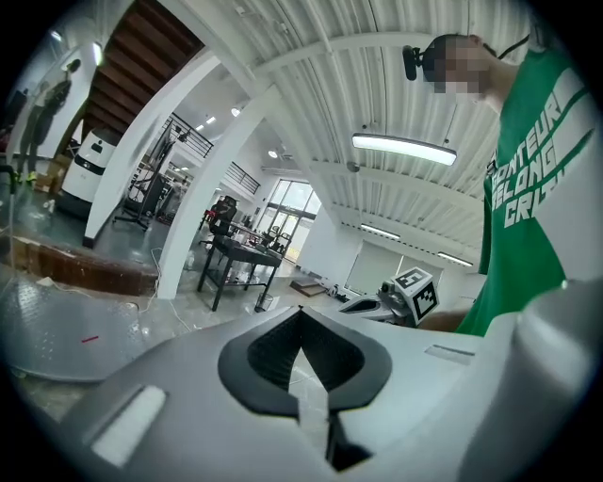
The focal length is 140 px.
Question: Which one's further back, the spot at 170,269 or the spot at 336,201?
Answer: Of the pair the spot at 170,269 and the spot at 336,201, the one farther out is the spot at 336,201.

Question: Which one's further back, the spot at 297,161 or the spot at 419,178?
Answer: Of the pair the spot at 297,161 and the spot at 419,178, the one farther out is the spot at 297,161.

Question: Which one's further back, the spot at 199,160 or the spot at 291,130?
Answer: Of the pair the spot at 199,160 and the spot at 291,130, the one farther out is the spot at 199,160.

